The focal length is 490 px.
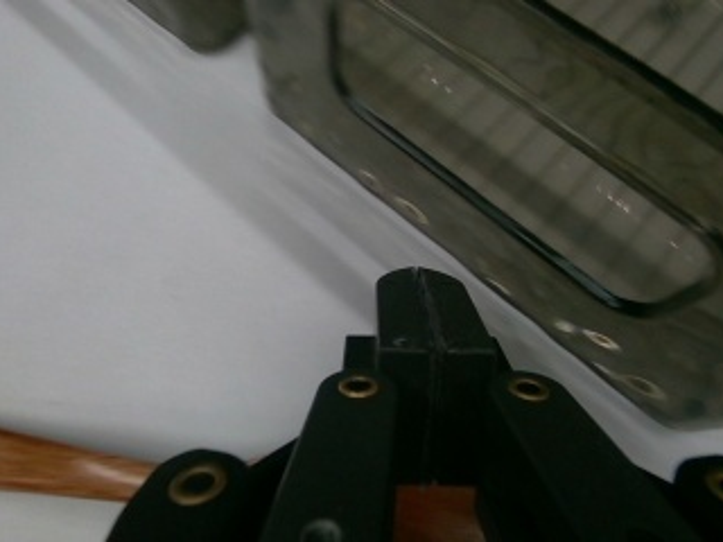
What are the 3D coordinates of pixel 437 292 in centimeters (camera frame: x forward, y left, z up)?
(9.5, -1.5, -0.4)

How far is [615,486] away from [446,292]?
0.051 metres

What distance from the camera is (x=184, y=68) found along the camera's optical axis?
158mm

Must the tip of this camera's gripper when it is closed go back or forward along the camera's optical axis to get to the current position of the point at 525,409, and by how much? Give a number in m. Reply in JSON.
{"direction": "back", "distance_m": 0.047}

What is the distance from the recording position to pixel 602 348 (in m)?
0.111

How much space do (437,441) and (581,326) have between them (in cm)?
5.2

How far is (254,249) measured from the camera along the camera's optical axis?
0.135 m

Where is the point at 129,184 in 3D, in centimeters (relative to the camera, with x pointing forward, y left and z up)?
(14.2, 6.7, 2.5)

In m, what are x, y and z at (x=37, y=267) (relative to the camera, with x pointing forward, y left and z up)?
(0.131, 0.087, 0.001)

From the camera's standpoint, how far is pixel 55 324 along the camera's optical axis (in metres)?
0.126

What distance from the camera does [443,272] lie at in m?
0.134

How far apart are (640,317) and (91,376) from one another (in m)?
0.124

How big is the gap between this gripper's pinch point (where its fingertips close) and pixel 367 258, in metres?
0.026

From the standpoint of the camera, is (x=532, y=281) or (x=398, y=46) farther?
(x=398, y=46)

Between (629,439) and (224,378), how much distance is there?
99 millimetres

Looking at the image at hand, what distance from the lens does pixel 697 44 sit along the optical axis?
0.549ft

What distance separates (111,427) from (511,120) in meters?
0.139

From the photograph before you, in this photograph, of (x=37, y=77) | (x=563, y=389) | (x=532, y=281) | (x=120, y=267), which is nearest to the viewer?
(x=563, y=389)

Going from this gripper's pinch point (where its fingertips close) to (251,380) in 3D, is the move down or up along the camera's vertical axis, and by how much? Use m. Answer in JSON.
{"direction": "down", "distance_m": 0.020}

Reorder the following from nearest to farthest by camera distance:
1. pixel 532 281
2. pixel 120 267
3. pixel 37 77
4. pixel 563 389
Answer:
pixel 563 389 → pixel 532 281 → pixel 120 267 → pixel 37 77

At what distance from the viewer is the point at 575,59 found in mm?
68

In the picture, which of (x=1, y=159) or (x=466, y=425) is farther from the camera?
(x=1, y=159)

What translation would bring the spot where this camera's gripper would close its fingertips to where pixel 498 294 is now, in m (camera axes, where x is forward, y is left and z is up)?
(0.017, -0.026, 0.000)

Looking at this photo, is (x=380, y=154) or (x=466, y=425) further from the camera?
(x=380, y=154)

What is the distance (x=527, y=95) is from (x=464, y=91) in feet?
0.271

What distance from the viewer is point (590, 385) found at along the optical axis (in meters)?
0.121

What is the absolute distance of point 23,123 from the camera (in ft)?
0.489
